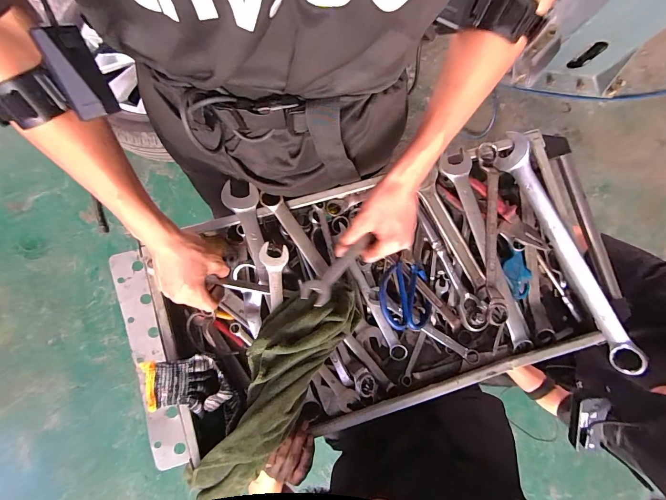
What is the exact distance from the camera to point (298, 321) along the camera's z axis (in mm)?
443

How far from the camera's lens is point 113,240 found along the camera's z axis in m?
1.25

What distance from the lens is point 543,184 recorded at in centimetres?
53.1

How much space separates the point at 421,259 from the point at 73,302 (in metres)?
1.31

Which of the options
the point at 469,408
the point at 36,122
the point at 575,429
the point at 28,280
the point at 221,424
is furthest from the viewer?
the point at 28,280

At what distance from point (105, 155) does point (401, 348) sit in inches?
18.44

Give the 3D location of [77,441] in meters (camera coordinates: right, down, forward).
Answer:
(-0.882, 0.660, 1.136)

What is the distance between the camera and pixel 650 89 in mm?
1387

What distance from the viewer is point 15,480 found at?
1.12m

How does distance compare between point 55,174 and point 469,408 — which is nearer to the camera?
point 469,408

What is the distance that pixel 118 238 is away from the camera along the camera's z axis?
1.25 metres

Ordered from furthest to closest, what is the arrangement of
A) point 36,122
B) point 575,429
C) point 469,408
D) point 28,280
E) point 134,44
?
point 28,280 > point 469,408 > point 575,429 > point 36,122 > point 134,44

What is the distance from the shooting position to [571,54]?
1.30 m

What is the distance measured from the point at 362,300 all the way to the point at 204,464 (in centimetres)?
31.1

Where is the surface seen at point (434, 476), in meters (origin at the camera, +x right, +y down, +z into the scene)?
(0.196, 0.436, 0.635)

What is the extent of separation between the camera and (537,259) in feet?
1.81

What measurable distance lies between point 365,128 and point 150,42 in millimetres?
209

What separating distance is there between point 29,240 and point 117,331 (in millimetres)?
531

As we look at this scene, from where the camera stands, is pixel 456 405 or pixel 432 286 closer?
pixel 432 286

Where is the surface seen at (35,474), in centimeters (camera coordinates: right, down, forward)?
(-100.6, 76.1, 111.5)

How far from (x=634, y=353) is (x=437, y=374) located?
0.28 m

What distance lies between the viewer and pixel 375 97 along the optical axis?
1.122 feet

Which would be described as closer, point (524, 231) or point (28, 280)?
point (524, 231)
